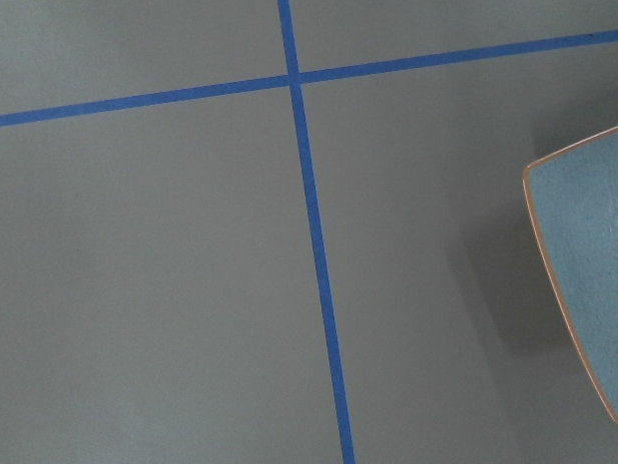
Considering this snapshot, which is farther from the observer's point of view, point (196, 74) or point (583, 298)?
point (196, 74)

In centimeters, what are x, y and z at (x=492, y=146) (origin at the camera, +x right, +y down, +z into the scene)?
(16.3, -7.6, 40.9)

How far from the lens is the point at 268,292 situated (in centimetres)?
40.6

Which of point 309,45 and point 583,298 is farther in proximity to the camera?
point 309,45

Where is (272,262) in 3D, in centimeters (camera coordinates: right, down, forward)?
(-3.2, 2.7, 40.7)

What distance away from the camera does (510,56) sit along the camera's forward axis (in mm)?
412

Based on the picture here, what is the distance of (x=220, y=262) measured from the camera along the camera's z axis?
16.03 inches

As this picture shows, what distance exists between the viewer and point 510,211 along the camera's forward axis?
407mm

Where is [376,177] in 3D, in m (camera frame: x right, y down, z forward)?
(0.060, -0.049, 0.409)

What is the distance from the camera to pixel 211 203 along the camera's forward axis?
0.409 metres

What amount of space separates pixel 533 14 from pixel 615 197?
180mm

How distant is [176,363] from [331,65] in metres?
0.296

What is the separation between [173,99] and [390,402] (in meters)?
0.328

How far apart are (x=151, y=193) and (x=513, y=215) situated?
0.320 m

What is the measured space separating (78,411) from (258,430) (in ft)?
0.517

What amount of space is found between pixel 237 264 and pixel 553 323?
0.928ft

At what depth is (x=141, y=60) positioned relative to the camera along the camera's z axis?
412mm

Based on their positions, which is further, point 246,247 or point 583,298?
point 246,247

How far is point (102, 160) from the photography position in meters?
0.410

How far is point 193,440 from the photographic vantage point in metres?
0.403

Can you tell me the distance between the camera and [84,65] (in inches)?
16.24
